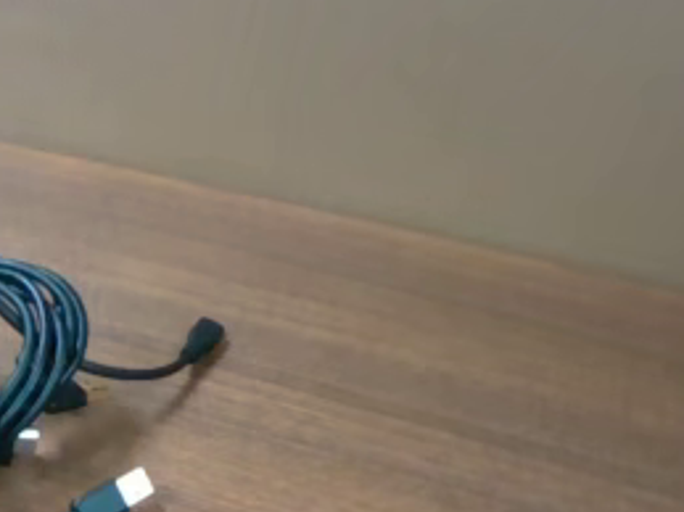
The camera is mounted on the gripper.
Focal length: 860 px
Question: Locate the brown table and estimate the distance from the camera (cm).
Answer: 555,463, 41.7 centimetres

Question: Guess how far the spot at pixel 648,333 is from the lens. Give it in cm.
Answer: 54.3 centimetres

